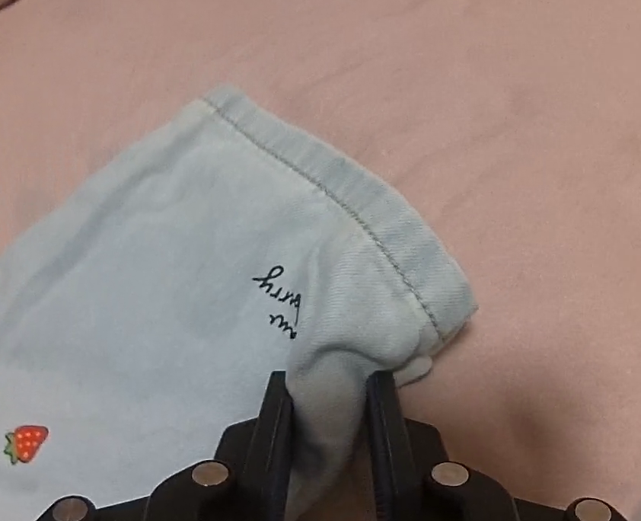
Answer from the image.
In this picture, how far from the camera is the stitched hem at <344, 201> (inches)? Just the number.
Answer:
5.7
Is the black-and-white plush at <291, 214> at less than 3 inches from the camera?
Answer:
Not in the image.
